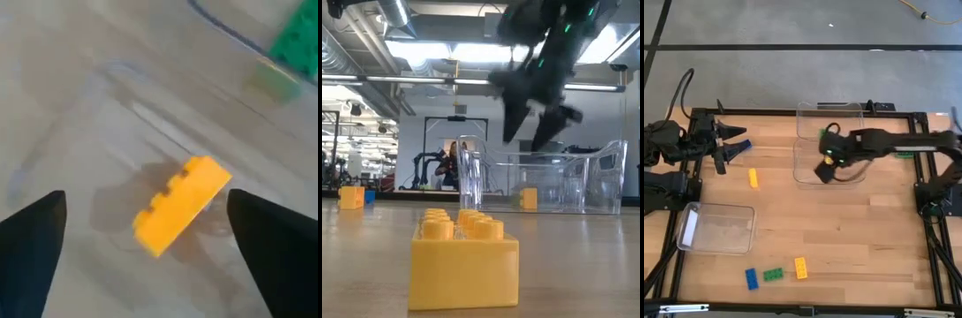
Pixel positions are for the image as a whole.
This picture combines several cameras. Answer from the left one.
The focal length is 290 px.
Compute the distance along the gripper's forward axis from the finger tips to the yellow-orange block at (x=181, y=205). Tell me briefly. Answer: The yellow-orange block at (x=181, y=205): 34 mm.
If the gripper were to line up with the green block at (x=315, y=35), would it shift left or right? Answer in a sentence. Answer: Pretty sure it's right.
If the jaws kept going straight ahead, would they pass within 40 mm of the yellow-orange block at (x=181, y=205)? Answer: Yes.
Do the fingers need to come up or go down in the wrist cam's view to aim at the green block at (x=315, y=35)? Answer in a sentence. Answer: Shift up, then it points at the green block at (x=315, y=35).
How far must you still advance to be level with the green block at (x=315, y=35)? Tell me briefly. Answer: Approx. 116 mm.
